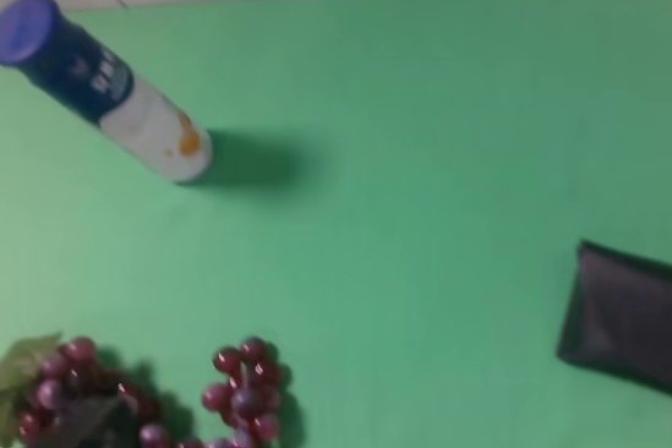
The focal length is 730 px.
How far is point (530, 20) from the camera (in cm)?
53.7
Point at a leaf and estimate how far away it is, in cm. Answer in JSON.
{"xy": [20, 365], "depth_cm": 49.3}
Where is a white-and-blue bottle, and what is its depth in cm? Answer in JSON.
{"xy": [66, 63], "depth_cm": 44.7}
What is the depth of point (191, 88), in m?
0.612
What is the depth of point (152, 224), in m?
0.572
